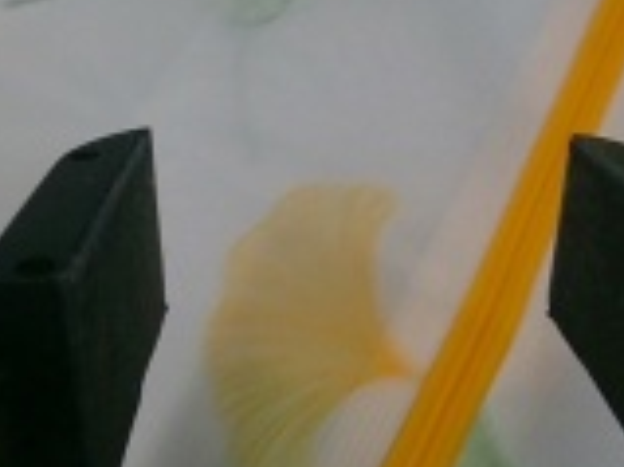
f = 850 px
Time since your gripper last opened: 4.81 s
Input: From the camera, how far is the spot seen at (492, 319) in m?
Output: The depth is 0.15 m.
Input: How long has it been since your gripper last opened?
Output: It has been 4.81 s since my gripper last opened.
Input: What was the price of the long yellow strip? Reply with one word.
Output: Unknown
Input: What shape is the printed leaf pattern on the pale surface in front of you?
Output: It is shaped like a fan.
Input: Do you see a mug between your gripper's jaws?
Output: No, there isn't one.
